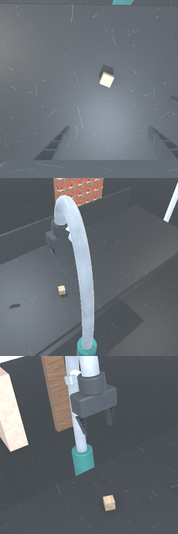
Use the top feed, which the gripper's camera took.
Prompt: Estimate how far from the lens the block at pixel (106, 79) is.
Response: 0.398 meters

Prompt: What's the camera depth reading for the point at (138, 51)?
Response: 0.397 meters

Prompt: From where this photo was taken, how far away is the point at (79, 11)?
Response: 0.381 meters

Prompt: please estimate depth for the point at (29, 0)
Response: 1.156 meters

Prompt: From the camera, how far is the point at (49, 115)?
Response: 0.491 meters

Prompt: is the point at (144, 42) closer than 1 meter to the camera
Yes or no?
Response: yes

Prompt: Please report the distance between the lens and the point at (21, 55).
Response: 0.435 meters

Prompt: From the camera, how far is the point at (16, 101)?
Response: 0.486 meters

